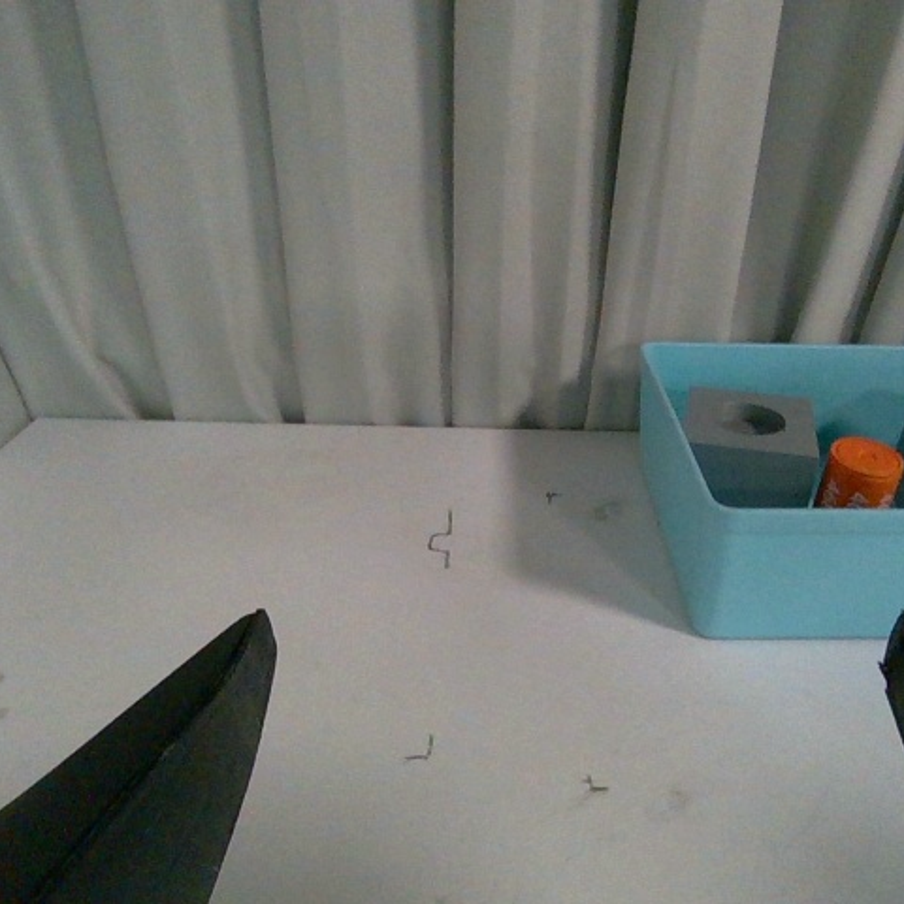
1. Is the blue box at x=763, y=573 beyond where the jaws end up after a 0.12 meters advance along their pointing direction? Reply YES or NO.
YES
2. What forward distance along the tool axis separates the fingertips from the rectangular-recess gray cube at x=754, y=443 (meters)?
0.360 meters
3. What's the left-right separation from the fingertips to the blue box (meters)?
0.143 meters to the right
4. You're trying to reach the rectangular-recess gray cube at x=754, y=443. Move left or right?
right
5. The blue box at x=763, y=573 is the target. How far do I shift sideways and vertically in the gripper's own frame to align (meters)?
0.143 meters to the right; 0.198 meters down
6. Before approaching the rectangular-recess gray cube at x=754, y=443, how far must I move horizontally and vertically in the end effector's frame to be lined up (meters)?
0.163 meters to the right; 0.168 meters down
